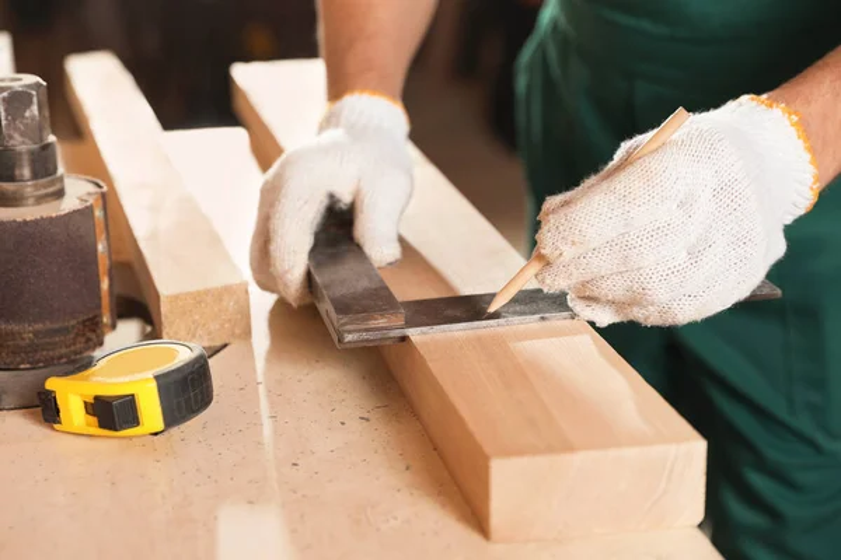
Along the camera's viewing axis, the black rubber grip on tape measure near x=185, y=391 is 76.0 centimeters out.
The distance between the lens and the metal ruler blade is 78.6 centimeters.
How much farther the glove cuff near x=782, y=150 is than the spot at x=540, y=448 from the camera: 11.4 centimeters.
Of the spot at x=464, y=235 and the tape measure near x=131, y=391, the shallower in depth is the tape measure near x=131, y=391.
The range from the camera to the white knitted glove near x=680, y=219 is 76.8 centimeters.
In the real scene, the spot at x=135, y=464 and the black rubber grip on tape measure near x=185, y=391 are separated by 4.0 centimeters, point to point.
